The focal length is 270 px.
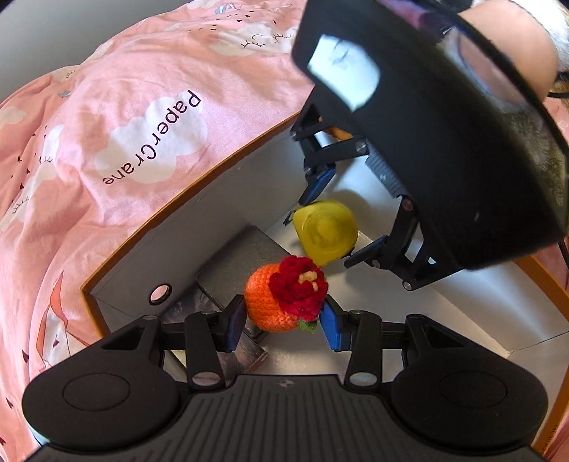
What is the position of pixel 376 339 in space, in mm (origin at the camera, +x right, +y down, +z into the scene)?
(31, 36, 81)

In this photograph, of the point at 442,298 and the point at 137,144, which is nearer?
the point at 442,298

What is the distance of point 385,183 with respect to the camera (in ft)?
0.444

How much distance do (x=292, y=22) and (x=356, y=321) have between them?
2.263ft

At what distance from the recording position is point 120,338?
2.91 inches

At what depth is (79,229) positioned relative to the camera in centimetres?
25.4

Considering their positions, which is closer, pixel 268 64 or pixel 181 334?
pixel 181 334

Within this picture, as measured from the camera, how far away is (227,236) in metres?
0.224

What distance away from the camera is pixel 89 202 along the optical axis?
0.270m

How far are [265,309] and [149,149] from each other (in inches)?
11.11

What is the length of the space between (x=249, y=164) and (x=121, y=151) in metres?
0.224

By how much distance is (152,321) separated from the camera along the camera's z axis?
8.8 cm

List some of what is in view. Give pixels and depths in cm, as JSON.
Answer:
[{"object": "knit ball", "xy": [281, 296], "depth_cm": 12.9}]

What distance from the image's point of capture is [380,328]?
0.088 metres

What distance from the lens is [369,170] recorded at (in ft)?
0.658

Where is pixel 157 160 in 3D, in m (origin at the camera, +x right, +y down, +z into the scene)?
(-0.164, -0.092, 0.310)

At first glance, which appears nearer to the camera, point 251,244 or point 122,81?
point 251,244

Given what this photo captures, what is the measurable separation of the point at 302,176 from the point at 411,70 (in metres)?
0.191
